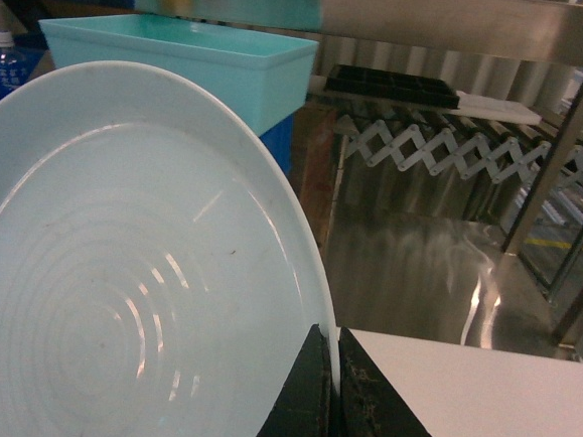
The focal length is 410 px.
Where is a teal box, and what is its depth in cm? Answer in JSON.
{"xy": [257, 70], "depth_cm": 46.6}
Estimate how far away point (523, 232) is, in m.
1.250
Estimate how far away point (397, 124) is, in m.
1.370
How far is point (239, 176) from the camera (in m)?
0.116
